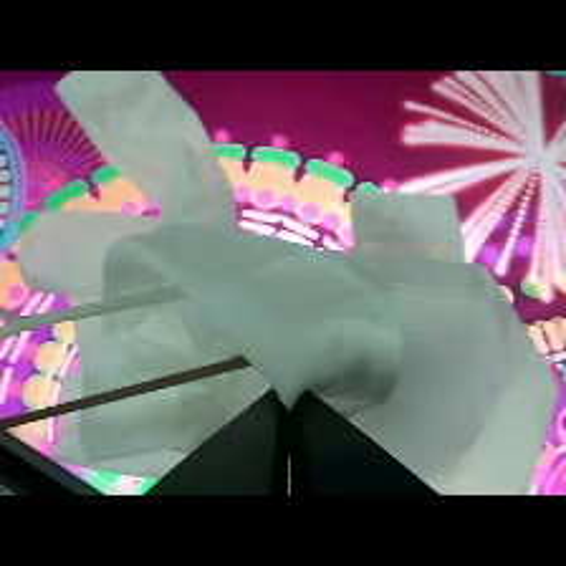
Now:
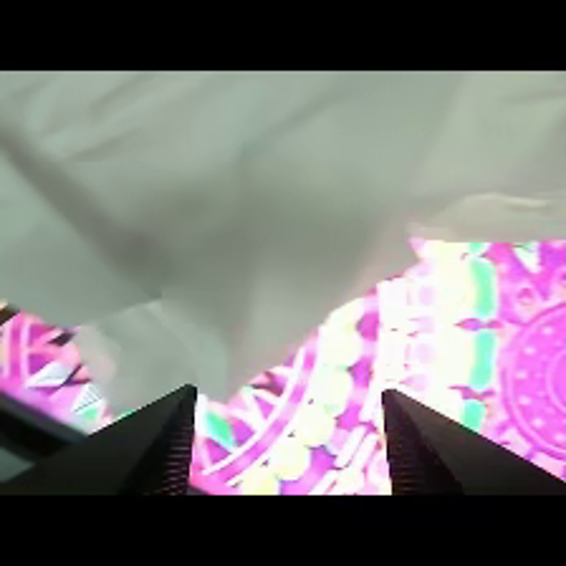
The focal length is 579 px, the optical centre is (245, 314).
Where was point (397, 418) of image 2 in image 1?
on the gripper
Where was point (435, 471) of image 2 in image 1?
on the gripper
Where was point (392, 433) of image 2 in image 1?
on the gripper
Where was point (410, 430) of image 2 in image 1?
on the gripper
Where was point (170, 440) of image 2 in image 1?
on the gripper
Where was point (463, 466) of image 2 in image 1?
on the gripper
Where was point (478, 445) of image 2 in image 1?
on the gripper
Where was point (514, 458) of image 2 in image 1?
on the gripper
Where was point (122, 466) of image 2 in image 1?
on the gripper
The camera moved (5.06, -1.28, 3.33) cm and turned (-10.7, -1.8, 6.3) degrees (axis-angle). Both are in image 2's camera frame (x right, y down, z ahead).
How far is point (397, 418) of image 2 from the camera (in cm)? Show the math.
In image 1: it moves with the camera, so can't triangulate
Estimated depth ≈ 14.7 cm
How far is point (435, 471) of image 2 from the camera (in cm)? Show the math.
In image 1: it moves with the camera, so can't triangulate
Estimated depth ≈ 12.4 cm
